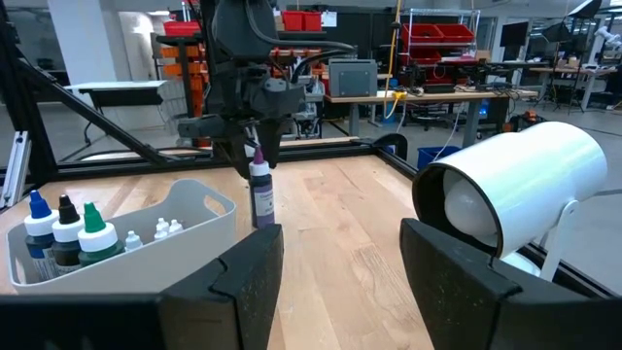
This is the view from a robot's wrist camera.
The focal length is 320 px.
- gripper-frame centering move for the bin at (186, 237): left: 12.7 centimeters / down: 9.9 centimeters
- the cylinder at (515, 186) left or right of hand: right
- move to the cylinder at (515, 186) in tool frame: right: 15.7 centimeters / down: 4.4 centimeters / forward: 14.5 centimeters
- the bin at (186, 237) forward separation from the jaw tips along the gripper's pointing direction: 15.4 centimeters
